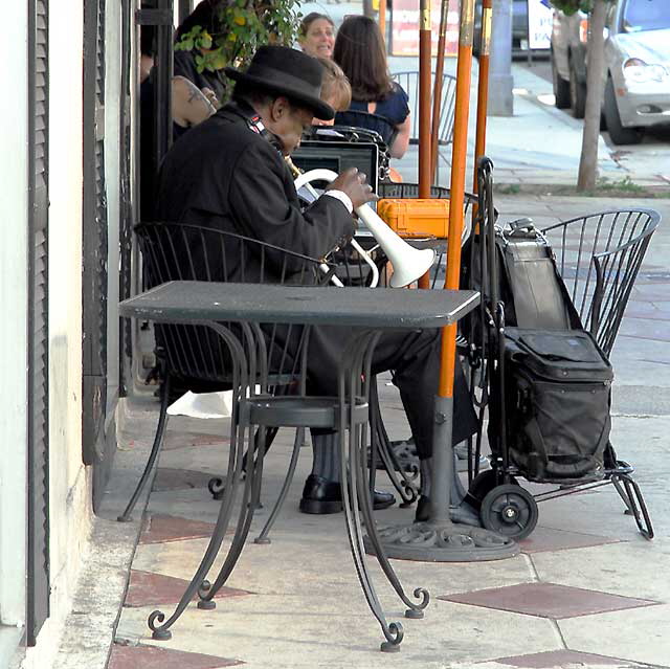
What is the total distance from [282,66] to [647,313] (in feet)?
27.1

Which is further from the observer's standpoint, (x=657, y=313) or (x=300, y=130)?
(x=657, y=313)

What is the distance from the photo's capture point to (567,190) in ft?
92.4

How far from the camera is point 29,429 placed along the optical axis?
20.6 feet

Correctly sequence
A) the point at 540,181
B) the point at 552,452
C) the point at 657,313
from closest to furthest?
1. the point at 552,452
2. the point at 657,313
3. the point at 540,181

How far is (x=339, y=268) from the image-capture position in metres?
11.0

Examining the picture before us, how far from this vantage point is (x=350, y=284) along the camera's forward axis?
10.3 m

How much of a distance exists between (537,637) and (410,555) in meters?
1.24

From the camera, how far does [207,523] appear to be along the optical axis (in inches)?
373

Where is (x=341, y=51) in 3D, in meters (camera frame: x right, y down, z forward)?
(0.04, -1.66, 18.16)

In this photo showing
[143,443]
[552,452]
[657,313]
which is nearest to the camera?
[552,452]

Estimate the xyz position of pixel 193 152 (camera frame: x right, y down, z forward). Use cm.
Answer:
(-42, -54, 920)

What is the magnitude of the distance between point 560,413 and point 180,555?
1167mm

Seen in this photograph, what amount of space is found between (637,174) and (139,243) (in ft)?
70.8

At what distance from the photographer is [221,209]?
907 cm

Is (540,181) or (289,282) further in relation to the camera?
(540,181)

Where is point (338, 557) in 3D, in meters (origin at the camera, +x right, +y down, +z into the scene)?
(0.01, 0.63, 8.78)

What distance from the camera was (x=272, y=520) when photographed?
360 inches

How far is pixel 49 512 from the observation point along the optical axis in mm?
6941

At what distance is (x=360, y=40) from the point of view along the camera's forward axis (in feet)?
59.2

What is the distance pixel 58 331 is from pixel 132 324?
16.1ft

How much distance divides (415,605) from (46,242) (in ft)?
5.12

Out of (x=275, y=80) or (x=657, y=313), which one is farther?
(x=657, y=313)
